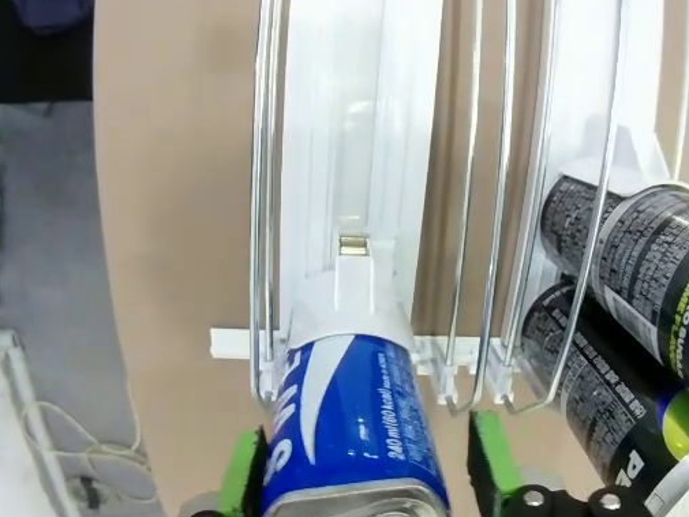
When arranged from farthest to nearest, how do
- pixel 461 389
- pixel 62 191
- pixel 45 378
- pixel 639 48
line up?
pixel 45 378, pixel 62 191, pixel 461 389, pixel 639 48

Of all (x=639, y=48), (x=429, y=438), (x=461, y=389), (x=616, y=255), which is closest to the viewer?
(x=429, y=438)

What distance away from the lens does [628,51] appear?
200 millimetres

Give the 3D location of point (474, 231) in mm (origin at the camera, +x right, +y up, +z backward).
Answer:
(62, 14, -232)

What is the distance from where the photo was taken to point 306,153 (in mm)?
216

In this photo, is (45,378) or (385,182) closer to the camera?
(385,182)

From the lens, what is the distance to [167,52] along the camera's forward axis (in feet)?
0.67

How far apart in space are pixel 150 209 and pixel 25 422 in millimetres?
1539

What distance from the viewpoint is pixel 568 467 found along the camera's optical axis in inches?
11.24

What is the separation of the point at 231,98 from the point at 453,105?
100 mm

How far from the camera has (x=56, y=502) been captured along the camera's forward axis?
55.21 inches

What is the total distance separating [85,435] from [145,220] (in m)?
1.46

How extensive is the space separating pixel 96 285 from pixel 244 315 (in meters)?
1.14

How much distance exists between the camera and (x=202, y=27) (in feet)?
0.66

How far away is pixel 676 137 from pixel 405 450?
8.80 inches

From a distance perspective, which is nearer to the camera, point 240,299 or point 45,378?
point 240,299

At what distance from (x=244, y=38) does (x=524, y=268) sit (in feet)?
0.56

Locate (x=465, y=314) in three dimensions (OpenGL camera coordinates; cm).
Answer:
(6.2, -2.8, -24.5)

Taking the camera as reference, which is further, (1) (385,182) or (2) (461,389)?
(2) (461,389)

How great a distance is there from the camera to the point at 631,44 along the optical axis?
19.8 cm

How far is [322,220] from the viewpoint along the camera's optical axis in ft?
0.74

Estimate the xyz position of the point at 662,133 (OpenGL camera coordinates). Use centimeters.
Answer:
(16.5, 7.0, -21.7)

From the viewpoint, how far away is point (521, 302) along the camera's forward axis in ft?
0.78
